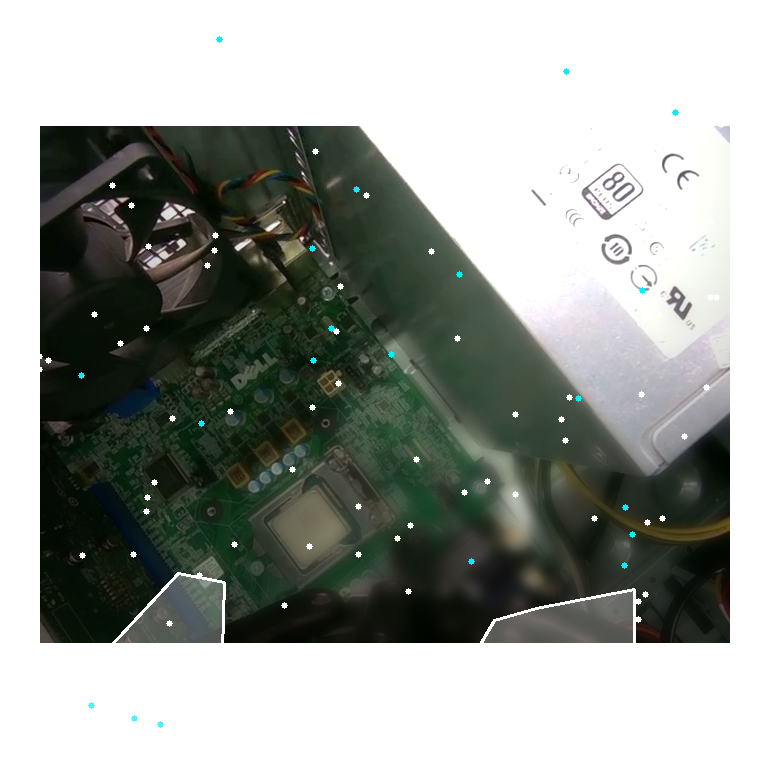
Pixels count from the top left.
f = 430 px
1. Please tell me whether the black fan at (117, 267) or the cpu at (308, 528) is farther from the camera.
The cpu
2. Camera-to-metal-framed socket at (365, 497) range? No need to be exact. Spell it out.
Twenty-two centimetres
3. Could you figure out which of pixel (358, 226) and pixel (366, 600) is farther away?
Pixel (358, 226)
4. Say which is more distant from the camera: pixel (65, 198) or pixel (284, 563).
Pixel (284, 563)
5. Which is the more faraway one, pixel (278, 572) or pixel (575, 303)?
Pixel (278, 572)
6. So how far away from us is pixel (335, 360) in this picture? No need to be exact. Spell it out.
Twenty-three centimetres
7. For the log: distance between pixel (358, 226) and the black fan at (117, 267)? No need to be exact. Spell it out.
Eight centimetres
